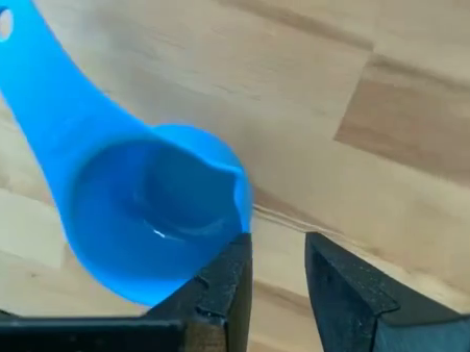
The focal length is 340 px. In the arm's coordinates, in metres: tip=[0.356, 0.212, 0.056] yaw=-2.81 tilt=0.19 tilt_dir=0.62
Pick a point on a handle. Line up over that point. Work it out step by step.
Handle: at (9, 47)
Where the gripper would land: (297, 177)
Error right in the picture: about -0.103 m
Error up in the picture: about 0.059 m
Picture right, in the arm's axes = (cos(yaw), sin(yaw)) = (cos(-2.81), sin(-2.81)) = (-0.946, -0.326)
Picture up, in the arm's axes = (-sin(yaw), cos(yaw)) = (0.326, -0.946)
Move = error right * picture right + error up * picture up = -0.103 * (-0.946, -0.326) + 0.059 * (0.326, -0.946) = (0.117, -0.022) m
New position = tip + move = (0.356, 0.212) + (0.117, -0.022) = (0.473, 0.190) m
Length of the move = sqrt(0.117^2 + (-0.022)^2) = 0.119 m
Already lined up (within 0.02 m)? 0.119 >= 0.02, so no
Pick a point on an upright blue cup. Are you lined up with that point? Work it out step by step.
Upright blue cup: at (145, 225)
Where the gripper would land: (297, 177)
Error right in the picture: about -0.073 m
Error up in the picture: about -0.025 m
Picture right, in the arm's axes = (cos(yaw), sin(yaw)) = (cos(-2.81), sin(-2.81)) = (-0.946, -0.326)
Picture up, in the arm's axes = (-sin(yaw), cos(yaw)) = (0.326, -0.946)
Move = error right * picture right + error up * picture up = -0.073 * (-0.946, -0.326) + (-0.025) * (0.326, -0.946) = (0.061, 0.047) m
New position = tip + move = (0.356, 0.212) + (0.061, 0.047) = (0.417, 0.259) m
Length of the move = sqrt(0.061^2 + 0.047^2) = 0.077 m
Lined up (within 0.02 m)? 0.077 >= 0.02, so no
